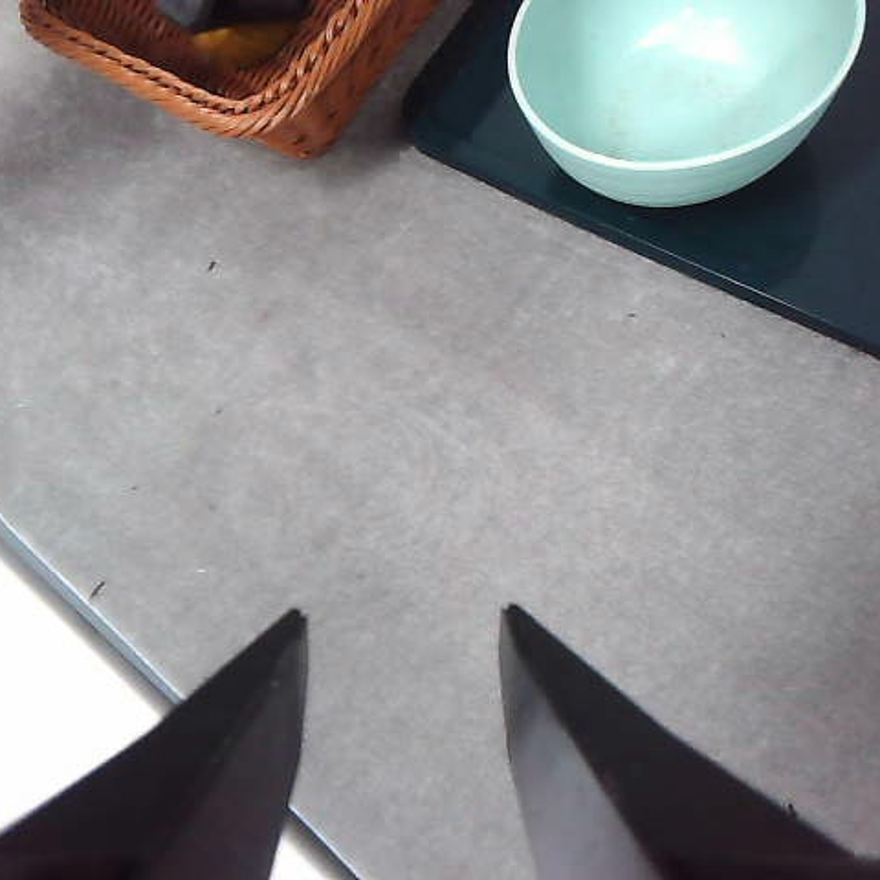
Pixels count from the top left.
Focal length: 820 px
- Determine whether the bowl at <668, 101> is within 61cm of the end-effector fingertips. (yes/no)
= Yes
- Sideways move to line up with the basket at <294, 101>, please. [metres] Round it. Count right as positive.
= -0.04
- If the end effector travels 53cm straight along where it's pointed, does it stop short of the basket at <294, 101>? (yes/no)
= No
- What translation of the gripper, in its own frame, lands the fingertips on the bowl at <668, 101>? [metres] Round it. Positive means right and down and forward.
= (0.11, -0.08, 0.27)
